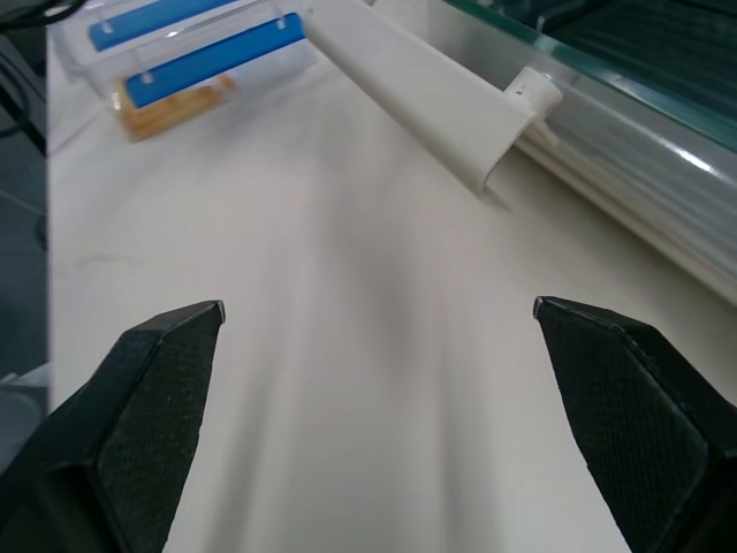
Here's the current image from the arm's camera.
Input: what depth is the surface at (340, 346) at
Use cm.
Output: 21.0
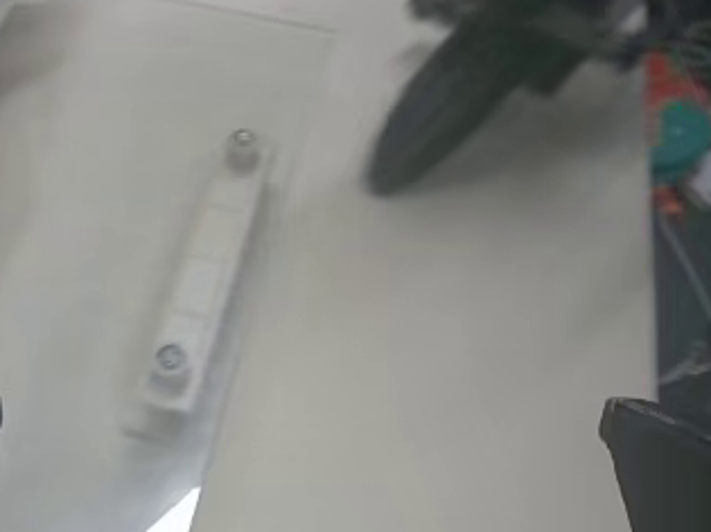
Input: what depth is the surface at (129, 463) at
Use cm.
Output: 26.2
